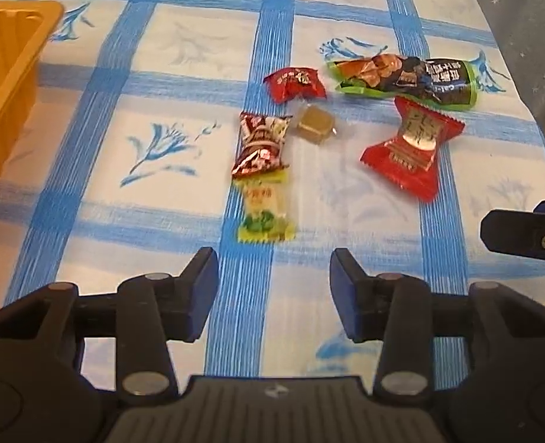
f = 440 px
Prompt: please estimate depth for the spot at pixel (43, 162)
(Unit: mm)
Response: 251 millimeters.

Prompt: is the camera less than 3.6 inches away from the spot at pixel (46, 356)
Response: Yes.

